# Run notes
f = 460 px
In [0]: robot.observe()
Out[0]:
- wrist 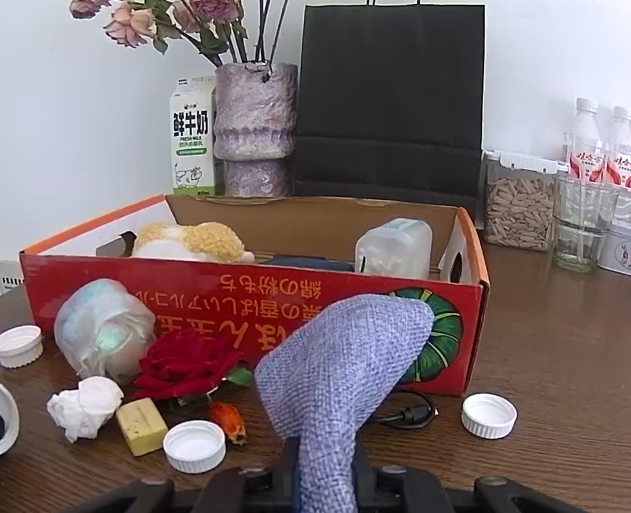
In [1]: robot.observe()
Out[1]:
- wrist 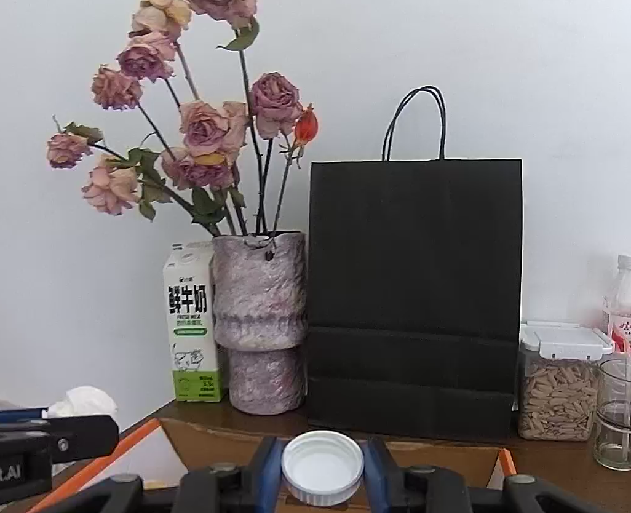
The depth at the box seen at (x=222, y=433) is 15.5 inches.
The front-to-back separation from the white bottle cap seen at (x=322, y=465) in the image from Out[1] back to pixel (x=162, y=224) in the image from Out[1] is 24.9 inches.
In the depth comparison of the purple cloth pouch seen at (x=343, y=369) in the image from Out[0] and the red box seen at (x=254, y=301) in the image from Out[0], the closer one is the purple cloth pouch.
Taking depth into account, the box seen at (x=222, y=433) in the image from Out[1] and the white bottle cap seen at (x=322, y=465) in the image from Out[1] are 12.1 inches apart.
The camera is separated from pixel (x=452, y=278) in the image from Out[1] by 19.5 inches.
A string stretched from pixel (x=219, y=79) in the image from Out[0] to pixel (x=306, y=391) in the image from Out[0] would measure 24.5 inches.
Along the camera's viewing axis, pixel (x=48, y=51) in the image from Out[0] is 34.1 inches out.
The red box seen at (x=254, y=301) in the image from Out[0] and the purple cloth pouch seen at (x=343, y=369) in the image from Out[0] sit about 5.7 inches from each other.
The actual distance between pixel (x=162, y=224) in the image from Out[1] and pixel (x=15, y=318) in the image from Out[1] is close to 21.1 inches.
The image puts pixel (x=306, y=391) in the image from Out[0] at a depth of 4.8 inches.
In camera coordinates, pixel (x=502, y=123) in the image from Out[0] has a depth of 25.2 inches.
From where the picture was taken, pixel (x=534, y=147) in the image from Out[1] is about 21.6 inches away.
